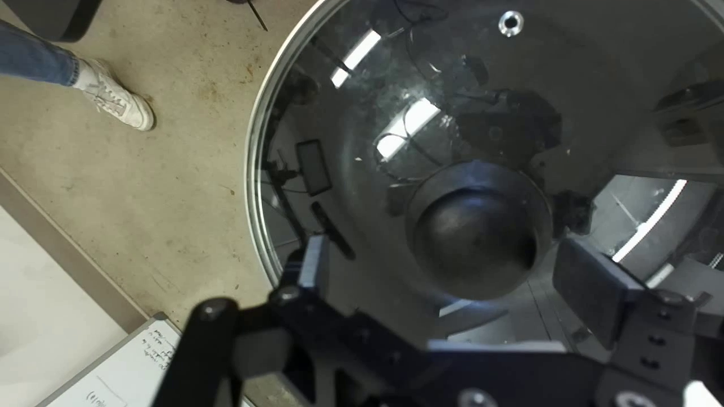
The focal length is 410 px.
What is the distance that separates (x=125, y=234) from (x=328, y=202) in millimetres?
1549

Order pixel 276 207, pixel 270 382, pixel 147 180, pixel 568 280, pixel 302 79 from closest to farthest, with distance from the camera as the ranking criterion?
1. pixel 568 280
2. pixel 302 79
3. pixel 276 207
4. pixel 147 180
5. pixel 270 382

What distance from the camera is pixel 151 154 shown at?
1410mm

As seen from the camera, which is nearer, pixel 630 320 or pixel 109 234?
pixel 630 320

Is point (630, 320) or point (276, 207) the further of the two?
point (276, 207)

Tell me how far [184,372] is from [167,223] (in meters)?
1.550

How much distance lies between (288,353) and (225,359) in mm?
27

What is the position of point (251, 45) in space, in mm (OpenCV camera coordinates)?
(-310, -446, 1167)

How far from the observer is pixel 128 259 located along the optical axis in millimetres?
1607

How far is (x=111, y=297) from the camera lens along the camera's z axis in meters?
1.635

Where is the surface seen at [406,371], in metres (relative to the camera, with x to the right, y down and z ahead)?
(0.009, 0.033, 0.081)

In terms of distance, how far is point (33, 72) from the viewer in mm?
1101

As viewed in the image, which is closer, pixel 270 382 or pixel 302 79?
pixel 302 79

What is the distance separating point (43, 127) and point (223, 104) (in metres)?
0.796

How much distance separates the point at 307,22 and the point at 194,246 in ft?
4.637

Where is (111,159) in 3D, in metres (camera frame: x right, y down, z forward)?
(-0.891, -0.158, 1.475)

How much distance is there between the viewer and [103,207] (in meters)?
1.560

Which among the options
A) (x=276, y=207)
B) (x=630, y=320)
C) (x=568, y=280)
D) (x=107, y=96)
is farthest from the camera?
(x=107, y=96)

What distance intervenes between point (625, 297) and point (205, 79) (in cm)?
131.8

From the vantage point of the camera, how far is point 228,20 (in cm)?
116.9

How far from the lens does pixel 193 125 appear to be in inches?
51.89

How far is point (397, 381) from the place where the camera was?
0.079 metres

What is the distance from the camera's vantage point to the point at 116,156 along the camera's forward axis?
146.4 centimetres
